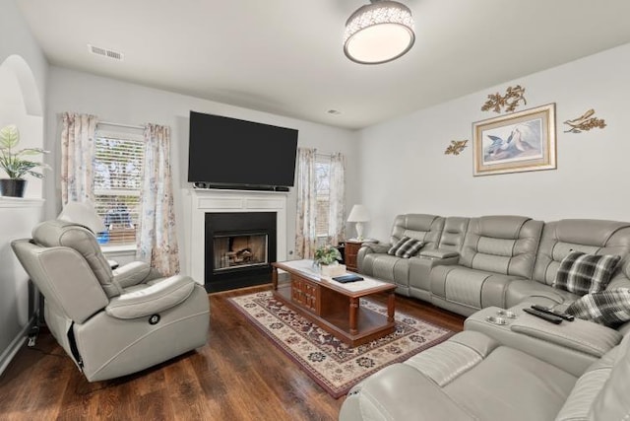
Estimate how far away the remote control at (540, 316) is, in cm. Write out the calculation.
Edge pixels: (522, 309), (562, 322)
Actual size across the line of sight ≈ 22.1 cm
Size in pixels = √((562 - 522)² + (322 - 309)²) = 42 px
Focal length ≈ 290 px
Depth = focal length × actual size / size in pixels = 290 × 22.1 / 42 = 152.6 cm
